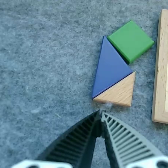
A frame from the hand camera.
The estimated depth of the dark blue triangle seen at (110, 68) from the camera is 152mm.
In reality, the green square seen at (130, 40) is 33mm wide.
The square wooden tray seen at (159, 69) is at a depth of 160mm.
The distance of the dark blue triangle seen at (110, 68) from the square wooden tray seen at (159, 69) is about 48mm.
